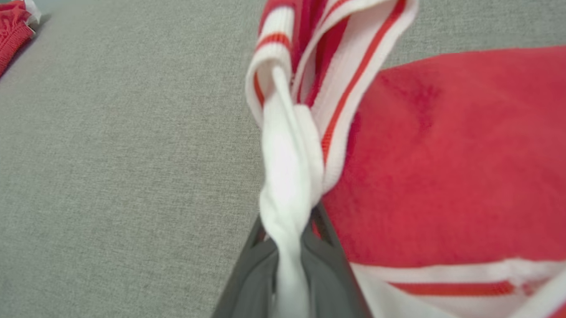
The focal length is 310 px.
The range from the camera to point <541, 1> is 18 centimeters.
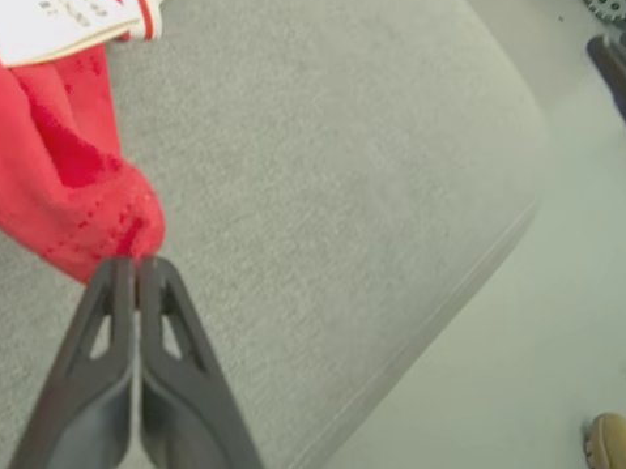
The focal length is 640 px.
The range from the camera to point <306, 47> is 40 centimeters.
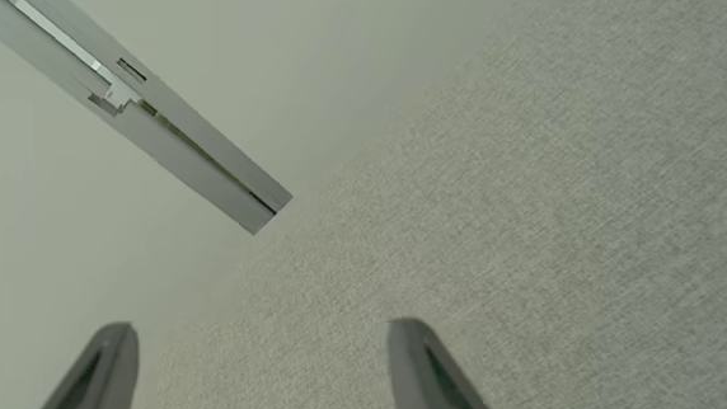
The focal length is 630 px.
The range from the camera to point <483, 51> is 41 centimeters.
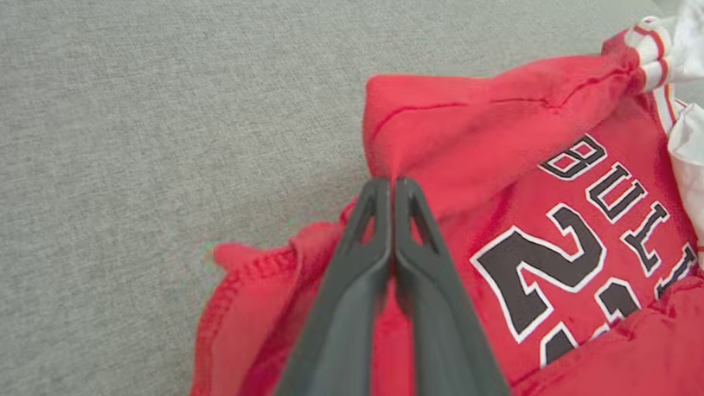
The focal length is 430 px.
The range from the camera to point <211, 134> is 19 centimeters.
